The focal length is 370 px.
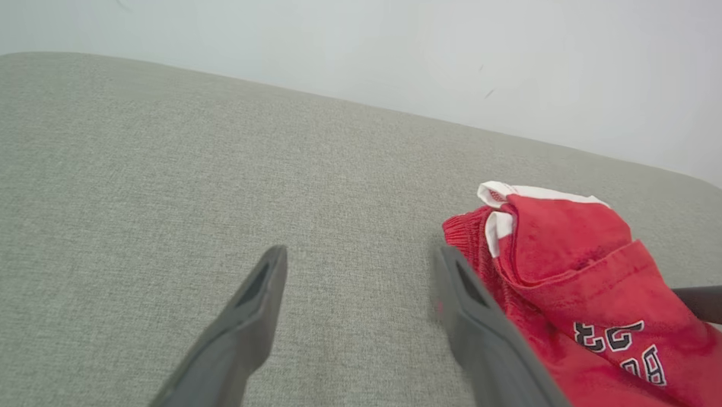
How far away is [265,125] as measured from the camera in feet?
1.09

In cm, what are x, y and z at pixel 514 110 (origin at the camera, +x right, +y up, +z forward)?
(26.1, 15.7, 64.0)

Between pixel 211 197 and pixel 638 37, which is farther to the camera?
pixel 638 37

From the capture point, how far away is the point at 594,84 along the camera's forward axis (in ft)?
2.04

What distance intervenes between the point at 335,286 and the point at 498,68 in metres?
0.51

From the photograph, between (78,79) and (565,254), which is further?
(78,79)

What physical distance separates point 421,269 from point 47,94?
343 mm

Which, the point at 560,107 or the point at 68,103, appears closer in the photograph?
the point at 68,103

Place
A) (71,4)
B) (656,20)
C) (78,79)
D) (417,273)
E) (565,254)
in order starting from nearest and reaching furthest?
(565,254)
(417,273)
(78,79)
(71,4)
(656,20)

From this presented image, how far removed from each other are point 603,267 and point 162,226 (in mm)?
256

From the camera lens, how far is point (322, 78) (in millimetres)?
582

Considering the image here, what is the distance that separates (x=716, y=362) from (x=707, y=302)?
3.7 cm

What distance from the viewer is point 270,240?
23.1 centimetres

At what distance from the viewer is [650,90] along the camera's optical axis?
24.96 inches

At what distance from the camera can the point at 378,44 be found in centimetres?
55.7

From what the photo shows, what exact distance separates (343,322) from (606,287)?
146mm

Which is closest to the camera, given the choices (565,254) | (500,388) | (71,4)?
(500,388)

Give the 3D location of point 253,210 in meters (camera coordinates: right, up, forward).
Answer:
(-0.072, -0.005, 0.246)

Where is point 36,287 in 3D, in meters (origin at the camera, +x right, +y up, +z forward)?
(-0.165, -0.043, 0.178)

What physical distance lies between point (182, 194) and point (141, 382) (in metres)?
0.12

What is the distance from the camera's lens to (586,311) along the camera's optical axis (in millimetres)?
197

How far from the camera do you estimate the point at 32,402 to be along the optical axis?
0.14 m

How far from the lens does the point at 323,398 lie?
0.17 meters
